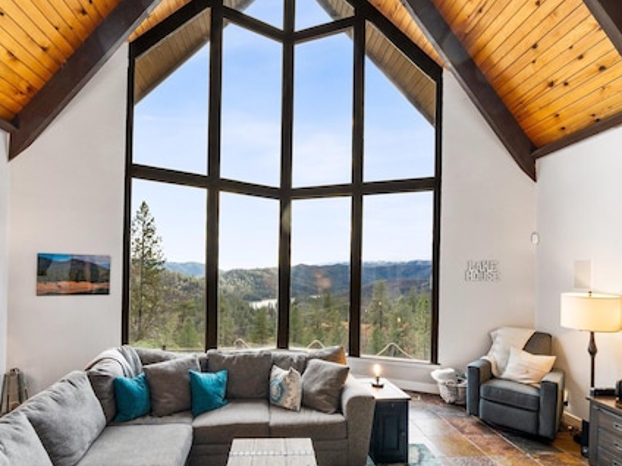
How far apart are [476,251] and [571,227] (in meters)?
1.08

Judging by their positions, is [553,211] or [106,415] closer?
[106,415]

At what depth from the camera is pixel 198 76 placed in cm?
571

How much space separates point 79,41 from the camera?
4.45 m

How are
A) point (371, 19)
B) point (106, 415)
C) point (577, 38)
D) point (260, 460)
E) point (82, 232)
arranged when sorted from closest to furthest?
point (260, 460) → point (106, 415) → point (577, 38) → point (82, 232) → point (371, 19)

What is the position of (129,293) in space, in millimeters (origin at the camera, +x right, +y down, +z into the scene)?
(-2072, 691, 5145)

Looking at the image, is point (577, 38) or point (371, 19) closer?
point (577, 38)

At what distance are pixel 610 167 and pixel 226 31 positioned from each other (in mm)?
4635

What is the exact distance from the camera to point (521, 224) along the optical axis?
565 centimetres

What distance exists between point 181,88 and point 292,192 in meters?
1.95

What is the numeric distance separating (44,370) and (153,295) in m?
1.31

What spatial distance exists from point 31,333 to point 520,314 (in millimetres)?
5490

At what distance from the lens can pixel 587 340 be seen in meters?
4.70

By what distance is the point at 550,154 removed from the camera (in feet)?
17.6

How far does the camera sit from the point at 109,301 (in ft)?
16.3

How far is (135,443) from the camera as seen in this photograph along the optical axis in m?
2.97

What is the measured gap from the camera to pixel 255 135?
6062mm

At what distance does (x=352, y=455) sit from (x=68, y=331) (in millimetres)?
3218

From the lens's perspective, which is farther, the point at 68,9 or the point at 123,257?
the point at 123,257

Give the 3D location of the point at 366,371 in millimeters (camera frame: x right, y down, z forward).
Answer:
(699, 1793, 6000)

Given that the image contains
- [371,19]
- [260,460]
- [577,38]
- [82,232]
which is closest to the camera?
[260,460]

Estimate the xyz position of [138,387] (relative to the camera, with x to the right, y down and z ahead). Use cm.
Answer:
(-133, 119, 349)

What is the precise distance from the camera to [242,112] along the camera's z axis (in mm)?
5971
